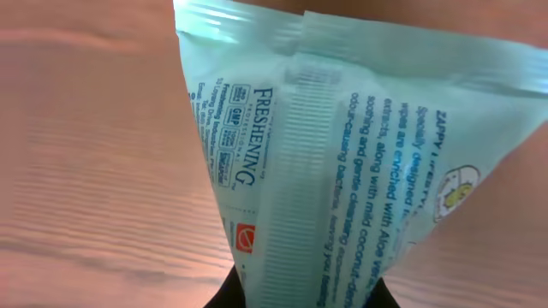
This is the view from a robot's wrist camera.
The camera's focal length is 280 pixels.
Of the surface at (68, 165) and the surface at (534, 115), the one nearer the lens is the surface at (534, 115).
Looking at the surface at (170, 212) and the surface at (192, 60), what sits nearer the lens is the surface at (192, 60).
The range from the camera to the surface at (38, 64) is twenty-four centimetres.
